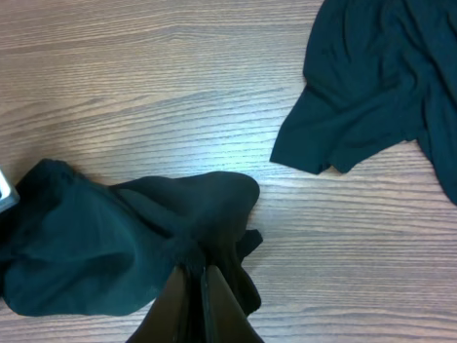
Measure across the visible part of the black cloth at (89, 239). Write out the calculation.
True size: about 17.3 cm
Opposite edges: (89, 180), (91, 314)
Size in pixels = sqrt((91 - 89)^2 + (314 - 180)^2) = 134 px
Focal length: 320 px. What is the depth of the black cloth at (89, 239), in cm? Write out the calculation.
Depth = focal length * true size / size in pixels = 320 * 17.3 / 134 = 41.3 cm
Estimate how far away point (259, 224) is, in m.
0.416
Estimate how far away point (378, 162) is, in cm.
39.8
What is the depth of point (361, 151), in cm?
39.0
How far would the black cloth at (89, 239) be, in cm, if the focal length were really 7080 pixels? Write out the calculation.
Depth = focal length * true size / size in pixels = 7080 * 17.3 / 134 = 914.1 cm
